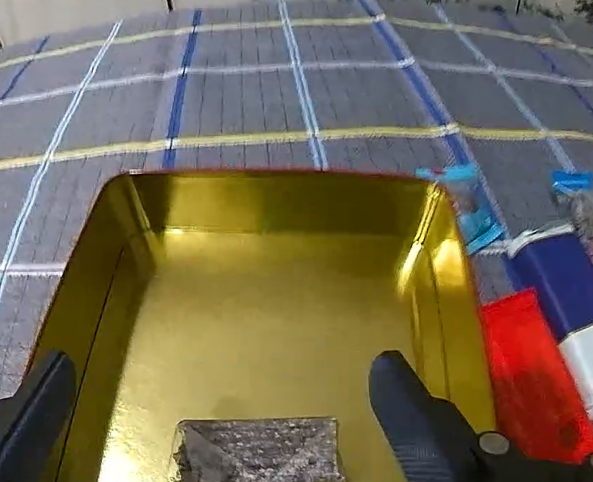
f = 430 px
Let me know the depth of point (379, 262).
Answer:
Estimated at 9.1 inches.
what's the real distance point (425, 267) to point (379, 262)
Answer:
Somewhere around 1.0 inches.
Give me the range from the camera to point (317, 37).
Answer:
The depth is 16.2 inches.
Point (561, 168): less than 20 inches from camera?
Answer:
Yes.
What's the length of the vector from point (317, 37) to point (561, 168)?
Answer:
The distance is about 10.6 inches.
